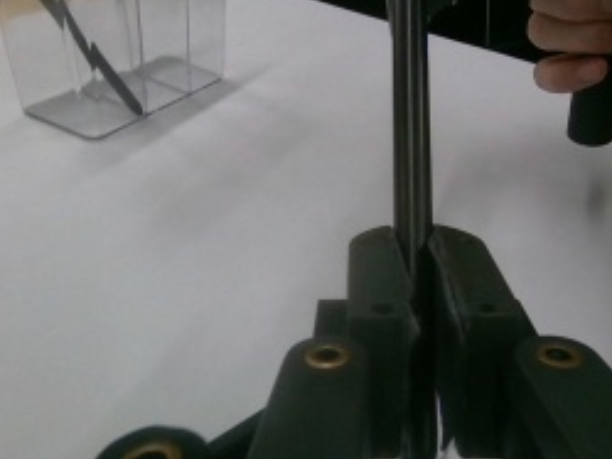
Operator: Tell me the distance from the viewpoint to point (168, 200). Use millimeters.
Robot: 285 millimetres, roughly.
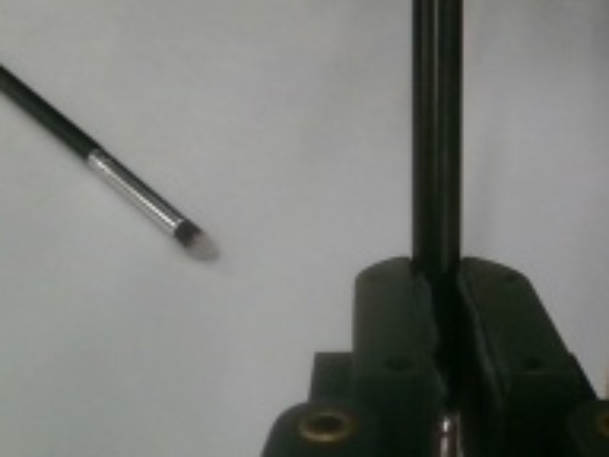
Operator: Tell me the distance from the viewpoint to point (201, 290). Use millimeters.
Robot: 215 millimetres, roughly.
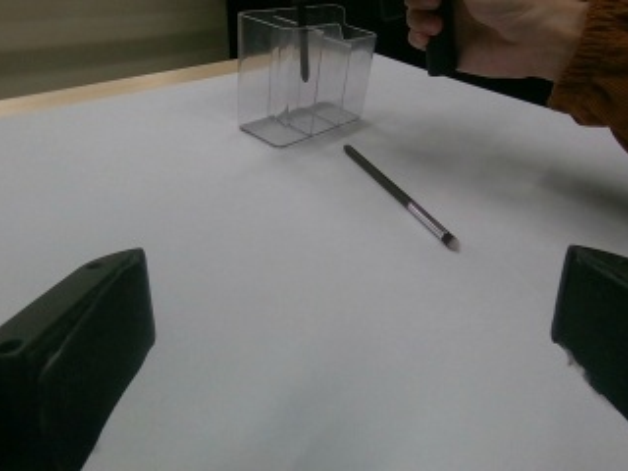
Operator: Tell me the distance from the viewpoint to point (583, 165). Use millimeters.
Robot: 423 millimetres, roughly.
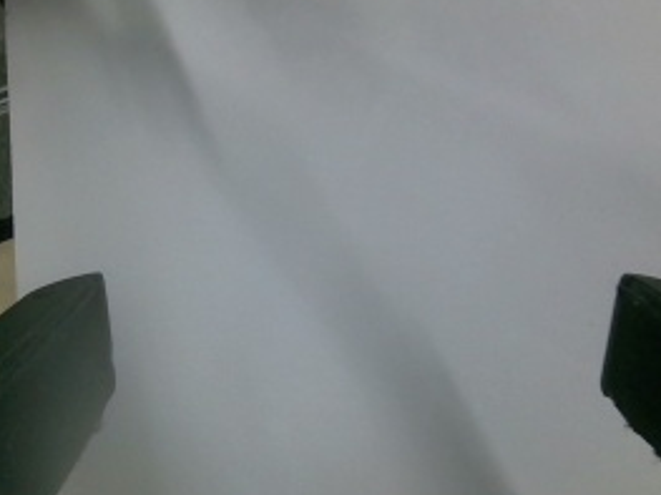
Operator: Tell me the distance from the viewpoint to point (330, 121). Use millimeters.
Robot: 220 millimetres, roughly.
